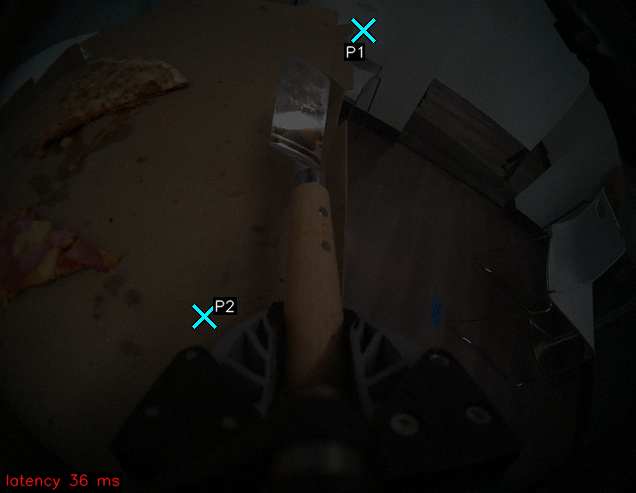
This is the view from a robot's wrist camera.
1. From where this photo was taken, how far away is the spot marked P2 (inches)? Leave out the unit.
6
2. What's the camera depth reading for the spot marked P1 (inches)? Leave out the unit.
46
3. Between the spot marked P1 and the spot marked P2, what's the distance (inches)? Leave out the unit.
65
